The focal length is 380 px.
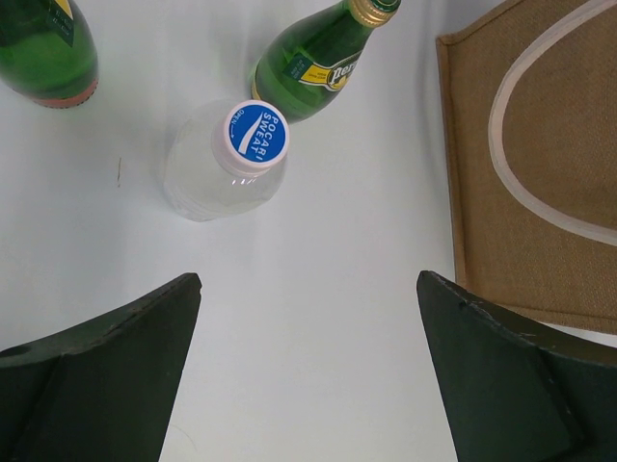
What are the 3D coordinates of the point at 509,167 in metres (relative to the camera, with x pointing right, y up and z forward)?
(0.198, 0.066, 0.374)

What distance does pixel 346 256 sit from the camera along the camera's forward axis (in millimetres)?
409

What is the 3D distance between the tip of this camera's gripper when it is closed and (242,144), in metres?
0.062

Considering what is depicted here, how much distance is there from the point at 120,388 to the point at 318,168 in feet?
1.077

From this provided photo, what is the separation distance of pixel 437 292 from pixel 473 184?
348mm

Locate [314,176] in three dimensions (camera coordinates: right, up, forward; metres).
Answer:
(0.003, 0.060, 0.393)

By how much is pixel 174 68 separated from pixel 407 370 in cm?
40.4

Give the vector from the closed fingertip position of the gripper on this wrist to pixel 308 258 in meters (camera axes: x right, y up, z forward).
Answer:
(-0.002, -0.008, 0.242)

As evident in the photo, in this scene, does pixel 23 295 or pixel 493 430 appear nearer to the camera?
pixel 493 430

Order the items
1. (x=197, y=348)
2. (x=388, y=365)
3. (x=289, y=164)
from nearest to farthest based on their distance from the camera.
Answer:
(x=197, y=348) → (x=289, y=164) → (x=388, y=365)

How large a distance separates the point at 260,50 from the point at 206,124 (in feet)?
0.753

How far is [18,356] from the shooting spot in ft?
0.228

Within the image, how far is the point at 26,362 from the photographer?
6.4 centimetres

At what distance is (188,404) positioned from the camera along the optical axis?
346 millimetres

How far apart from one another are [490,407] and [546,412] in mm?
23

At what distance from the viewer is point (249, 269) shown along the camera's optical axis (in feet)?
1.203

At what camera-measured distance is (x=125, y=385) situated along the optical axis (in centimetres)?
9.1

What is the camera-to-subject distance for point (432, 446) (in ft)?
1.509

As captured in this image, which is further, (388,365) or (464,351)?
(388,365)

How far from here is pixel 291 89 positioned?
11.56 inches

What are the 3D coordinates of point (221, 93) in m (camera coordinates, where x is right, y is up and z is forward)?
(-0.086, 0.133, 0.354)

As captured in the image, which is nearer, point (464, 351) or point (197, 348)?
point (464, 351)

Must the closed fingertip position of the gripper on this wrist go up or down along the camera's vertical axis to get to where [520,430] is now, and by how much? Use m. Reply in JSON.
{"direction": "down", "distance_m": 0.023}

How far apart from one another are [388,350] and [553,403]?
38.4 centimetres

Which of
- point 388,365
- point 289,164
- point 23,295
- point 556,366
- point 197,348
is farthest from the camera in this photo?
point 388,365

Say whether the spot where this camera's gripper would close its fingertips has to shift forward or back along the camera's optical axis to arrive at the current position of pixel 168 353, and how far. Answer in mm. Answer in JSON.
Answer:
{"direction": "back", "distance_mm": 33}

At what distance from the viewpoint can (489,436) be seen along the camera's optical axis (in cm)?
9.0
